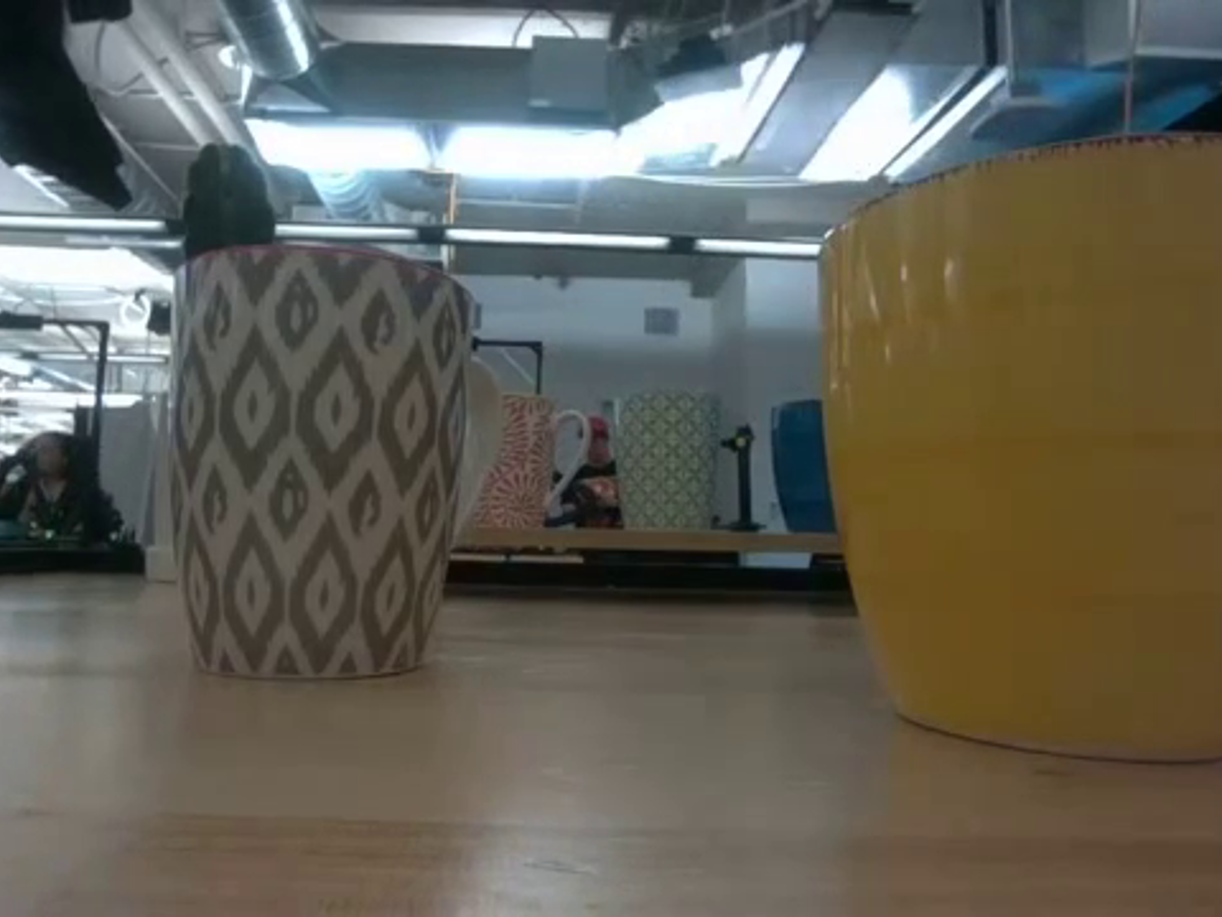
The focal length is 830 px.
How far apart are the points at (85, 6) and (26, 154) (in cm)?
8.9
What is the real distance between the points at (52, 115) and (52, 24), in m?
0.043
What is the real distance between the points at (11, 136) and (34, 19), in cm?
8.7
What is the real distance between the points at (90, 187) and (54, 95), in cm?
6.3
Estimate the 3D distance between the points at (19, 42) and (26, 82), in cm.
1.9
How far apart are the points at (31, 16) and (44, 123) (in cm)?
4.7
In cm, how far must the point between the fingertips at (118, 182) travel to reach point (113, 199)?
2.3
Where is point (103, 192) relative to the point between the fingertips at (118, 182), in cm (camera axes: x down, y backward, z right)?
0.0, -1.8, -1.7
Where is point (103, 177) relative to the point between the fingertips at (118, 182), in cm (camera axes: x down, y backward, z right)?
-0.9, -1.9, -1.8
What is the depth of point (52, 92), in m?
0.409
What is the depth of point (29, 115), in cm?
40.8
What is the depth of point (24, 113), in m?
0.406
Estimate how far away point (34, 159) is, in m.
0.466
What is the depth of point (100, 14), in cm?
47.5
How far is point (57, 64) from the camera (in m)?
0.408
